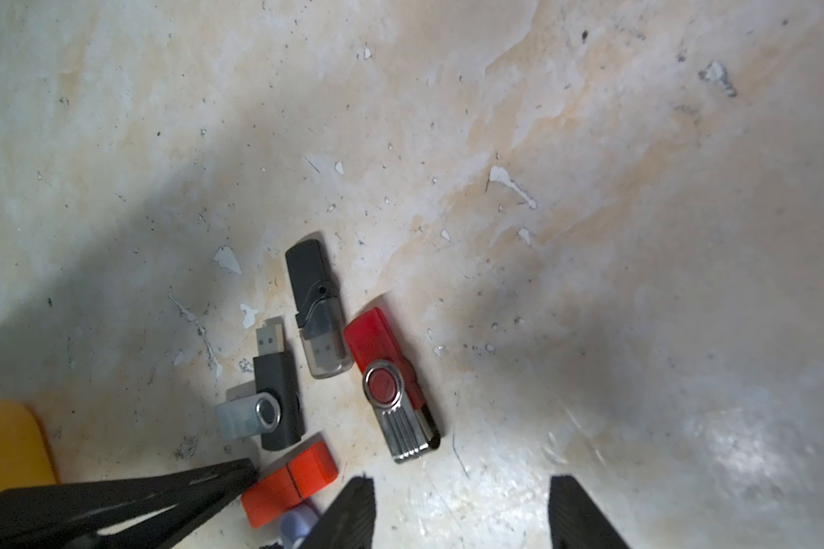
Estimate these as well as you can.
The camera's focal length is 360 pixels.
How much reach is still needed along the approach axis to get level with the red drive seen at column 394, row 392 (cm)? around 4.1 cm
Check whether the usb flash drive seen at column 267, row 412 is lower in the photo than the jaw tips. nope
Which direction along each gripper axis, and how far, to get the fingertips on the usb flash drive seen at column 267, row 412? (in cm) 8.5 cm left, 2.7 cm down, 5.9 cm forward
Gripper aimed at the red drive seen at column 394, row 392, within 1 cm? nope
